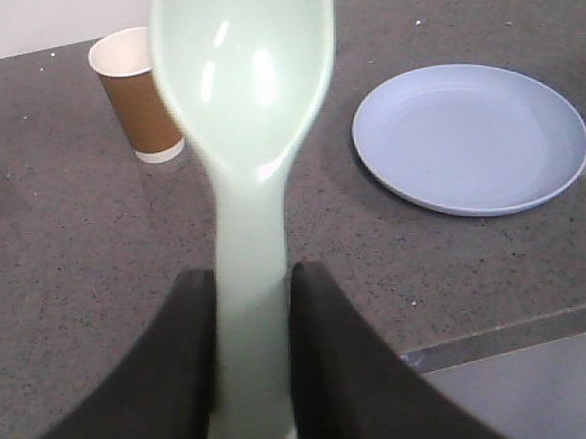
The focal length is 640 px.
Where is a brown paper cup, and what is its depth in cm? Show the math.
Location: (120, 57)
Edge pixels: (114, 34), (156, 162)
Size in pixels = sqrt((156 - 114)**2 + (162 - 34)**2) = 135 px
Actual size ~ 14.3 cm
Distance = focal length * actual size / size in pixels = 640 * 14.3 / 135 = 67.8 cm
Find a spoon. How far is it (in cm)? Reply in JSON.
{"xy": [241, 22], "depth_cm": 15.0}
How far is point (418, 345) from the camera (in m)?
0.509
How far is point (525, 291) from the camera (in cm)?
53.2
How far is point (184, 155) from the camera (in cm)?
71.3
